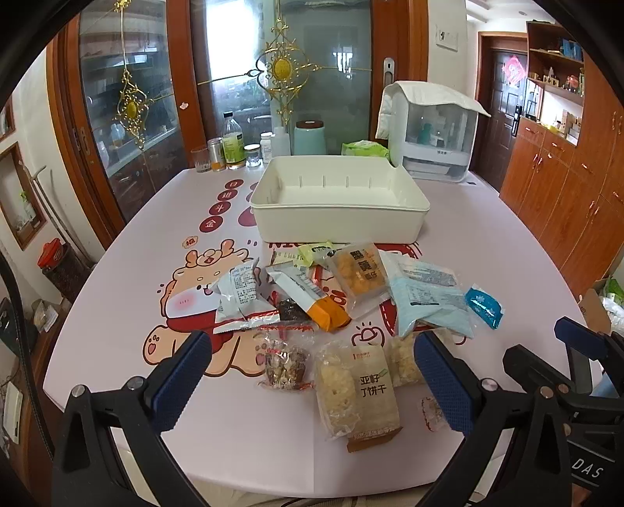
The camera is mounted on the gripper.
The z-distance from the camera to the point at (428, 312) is 25.6 cm.
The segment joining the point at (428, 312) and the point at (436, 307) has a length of 1.6 cm.
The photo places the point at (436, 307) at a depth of 26.1 cm.
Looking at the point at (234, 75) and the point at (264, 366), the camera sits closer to the point at (264, 366).
